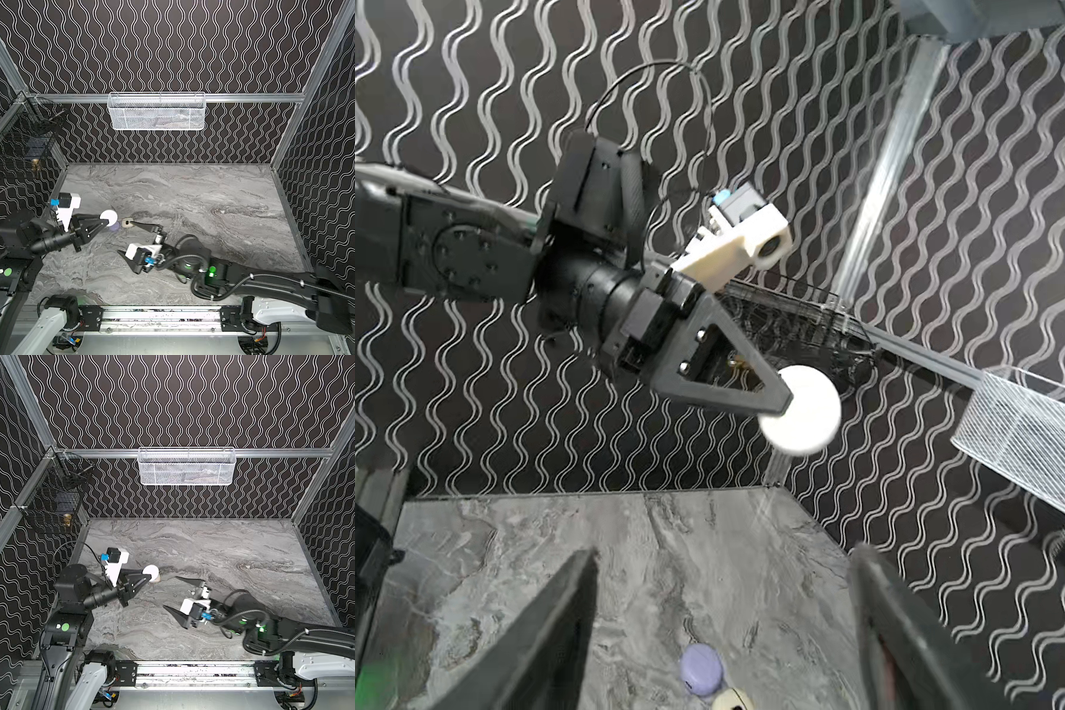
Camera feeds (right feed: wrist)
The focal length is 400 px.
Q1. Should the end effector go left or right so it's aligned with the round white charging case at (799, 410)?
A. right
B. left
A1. A.

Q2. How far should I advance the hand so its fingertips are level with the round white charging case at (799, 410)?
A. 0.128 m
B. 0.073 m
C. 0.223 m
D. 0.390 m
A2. A.

